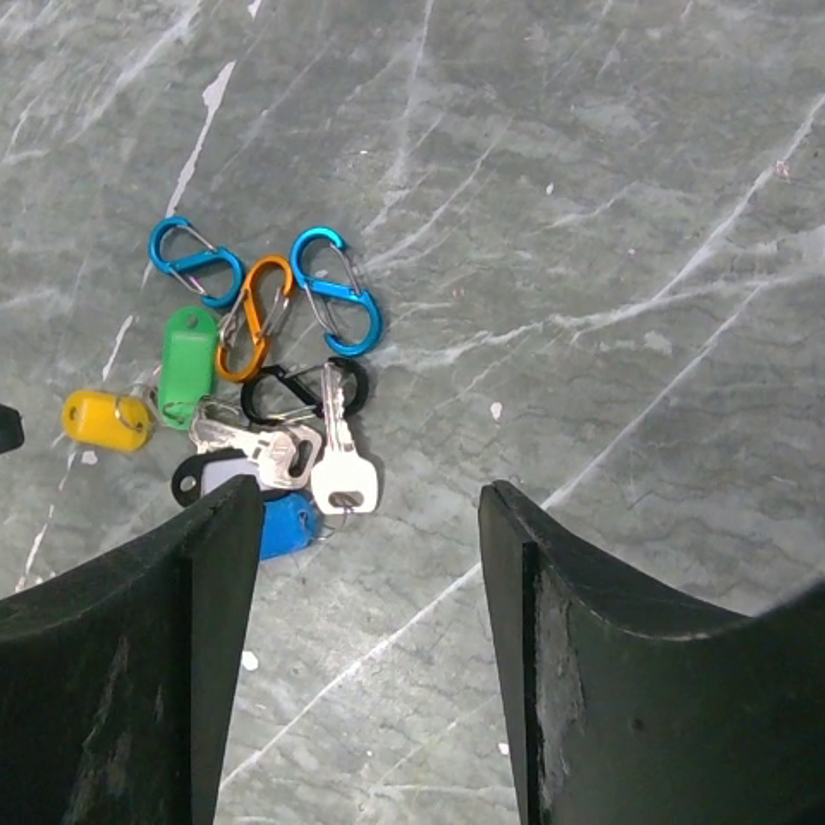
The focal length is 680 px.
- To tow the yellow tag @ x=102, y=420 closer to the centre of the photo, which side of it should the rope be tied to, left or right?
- right
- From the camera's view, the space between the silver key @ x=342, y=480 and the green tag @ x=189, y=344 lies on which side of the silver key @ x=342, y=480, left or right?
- left
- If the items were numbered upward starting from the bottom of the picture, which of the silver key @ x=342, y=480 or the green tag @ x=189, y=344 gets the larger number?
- the green tag
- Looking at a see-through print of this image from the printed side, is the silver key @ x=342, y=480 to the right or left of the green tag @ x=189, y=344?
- right
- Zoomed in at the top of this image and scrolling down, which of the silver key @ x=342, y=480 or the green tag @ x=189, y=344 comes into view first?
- the green tag
